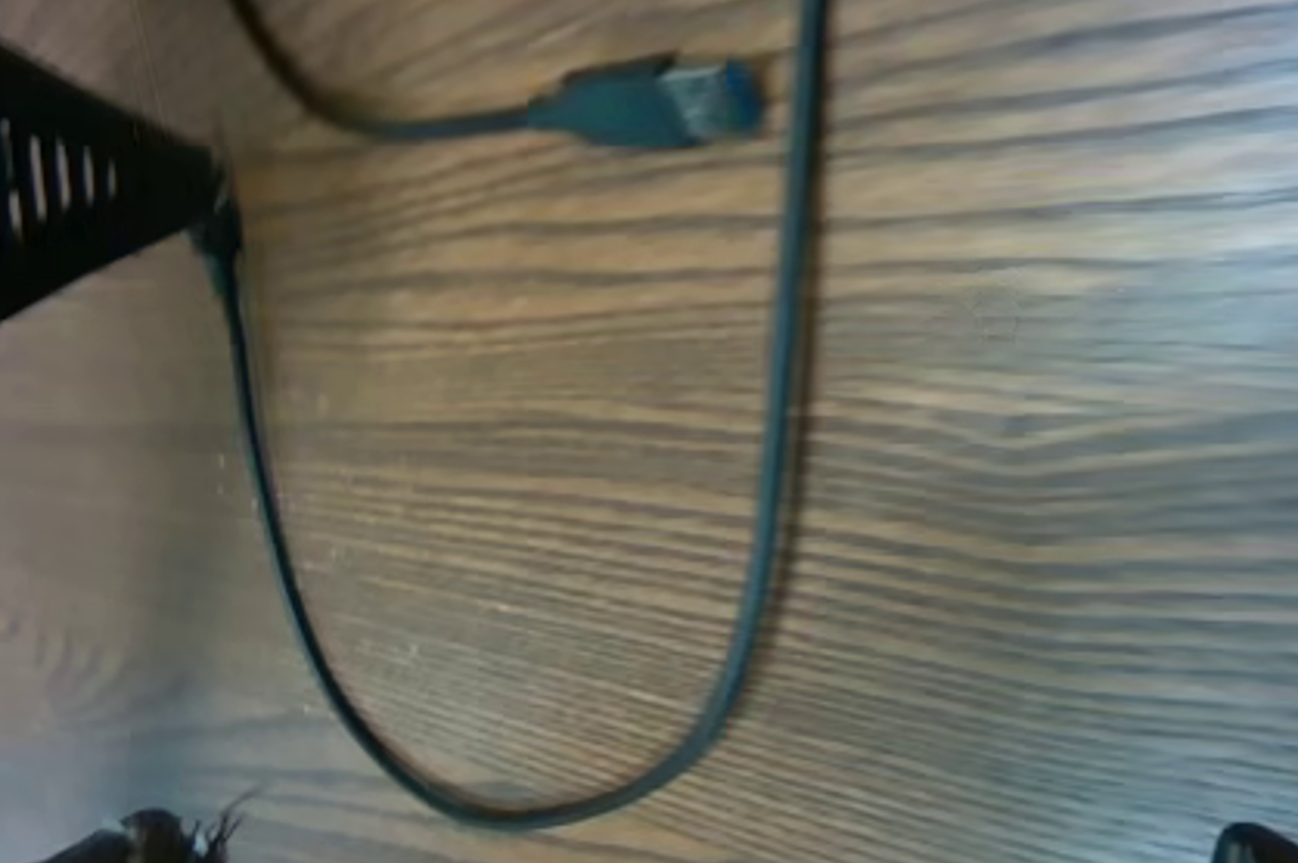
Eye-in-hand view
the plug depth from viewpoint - 17 cm.
